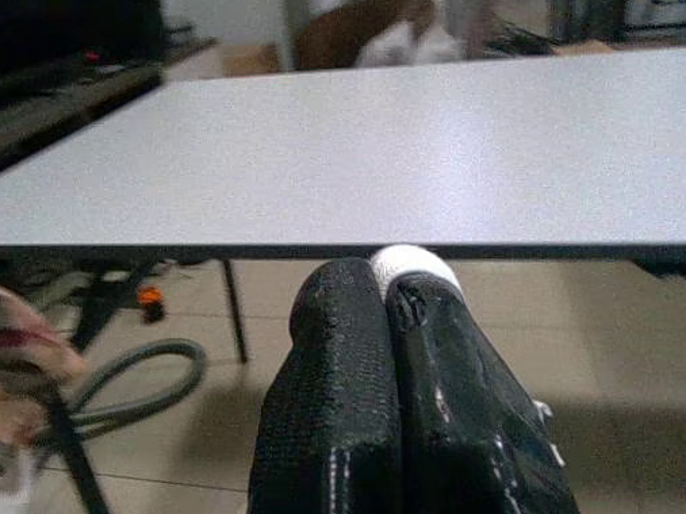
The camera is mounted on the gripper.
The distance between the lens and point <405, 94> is 836 millimeters.
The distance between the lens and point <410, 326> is 73 millimeters.
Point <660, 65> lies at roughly 846 millimeters from the camera.
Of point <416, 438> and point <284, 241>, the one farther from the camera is point <284, 241>.
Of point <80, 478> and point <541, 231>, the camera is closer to point <541, 231>.
